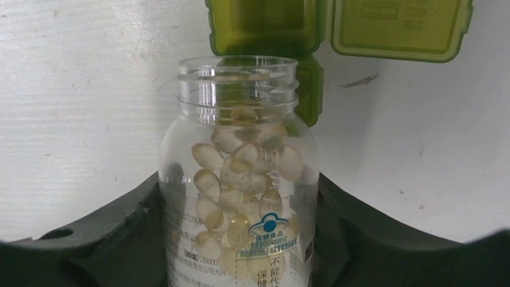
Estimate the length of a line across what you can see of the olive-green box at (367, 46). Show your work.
True size ≈ 8.3 cm
Edges: (211, 49), (460, 45)
Size in pixels = √((460 − 211)² + (49 − 45)²) = 249 px
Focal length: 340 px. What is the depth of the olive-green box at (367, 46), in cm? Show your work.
Depth = focal length × true size ÷ size in pixels = 340 × 8.3 ÷ 249 = 11.3 cm
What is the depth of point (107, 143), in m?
0.18
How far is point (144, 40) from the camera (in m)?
0.15
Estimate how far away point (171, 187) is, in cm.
10.0
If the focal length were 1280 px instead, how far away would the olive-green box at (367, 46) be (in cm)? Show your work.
Depth = focal length × true size ÷ size in pixels = 1280 × 8.3 ÷ 249 = 42.7 cm
